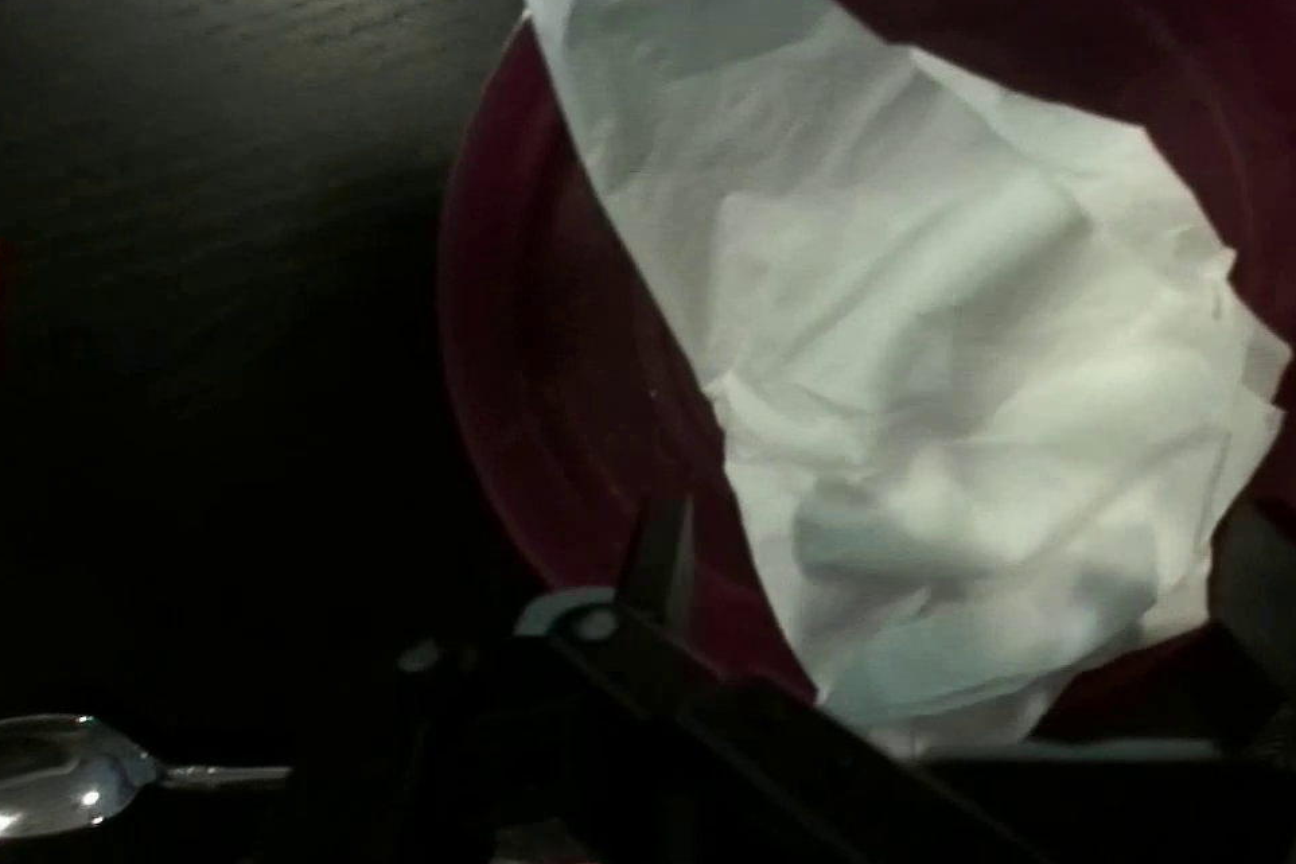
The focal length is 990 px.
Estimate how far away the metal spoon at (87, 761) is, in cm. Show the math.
Real size ~ 2.8 cm
Edges: (81, 716), (97, 824)
Size in the image = sqrt((97 - 81)**2 + (824 - 716)**2) = 109 px
Distance from the camera = focal length * real size / size in the image = 990 * 2.8 / 109 = 25.4 cm
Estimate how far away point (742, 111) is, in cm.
17.2
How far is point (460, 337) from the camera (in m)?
0.198
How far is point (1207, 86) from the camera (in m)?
0.196
